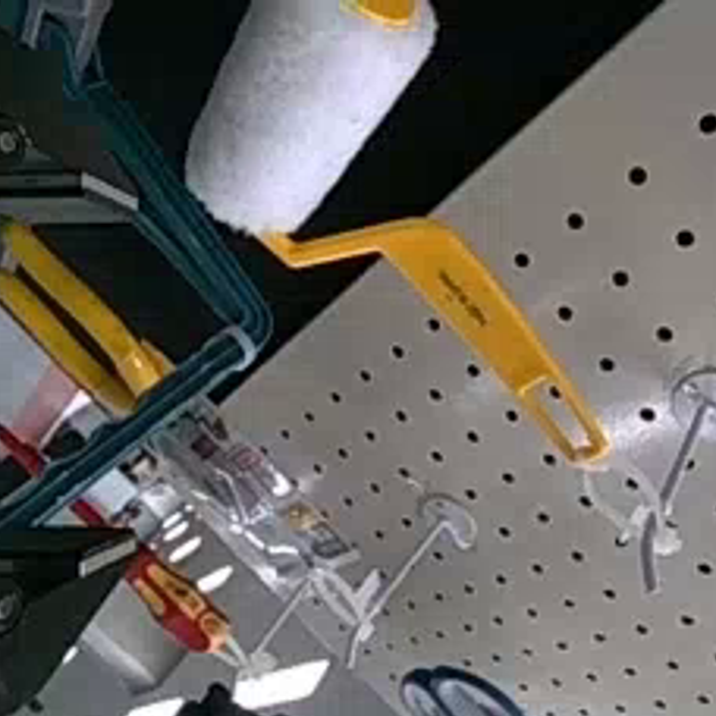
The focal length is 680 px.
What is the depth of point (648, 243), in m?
0.26
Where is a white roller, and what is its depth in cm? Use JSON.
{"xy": [318, 70], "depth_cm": 16.0}
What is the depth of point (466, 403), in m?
0.34
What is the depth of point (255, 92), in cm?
16.9
